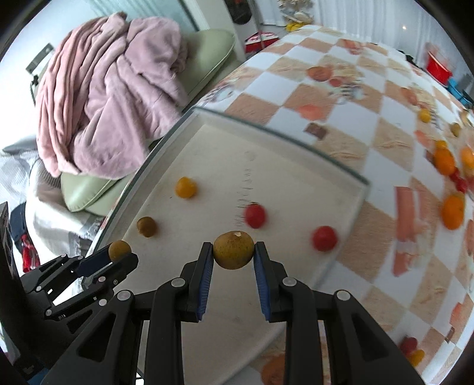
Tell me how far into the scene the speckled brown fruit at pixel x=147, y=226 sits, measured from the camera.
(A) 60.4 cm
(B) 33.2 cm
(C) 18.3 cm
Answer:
C
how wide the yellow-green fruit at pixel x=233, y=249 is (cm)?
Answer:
2.5 cm
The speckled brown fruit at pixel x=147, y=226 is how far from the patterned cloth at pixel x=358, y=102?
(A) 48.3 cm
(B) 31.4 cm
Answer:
B
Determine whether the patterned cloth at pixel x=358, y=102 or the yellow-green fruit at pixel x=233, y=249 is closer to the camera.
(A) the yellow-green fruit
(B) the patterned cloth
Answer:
A
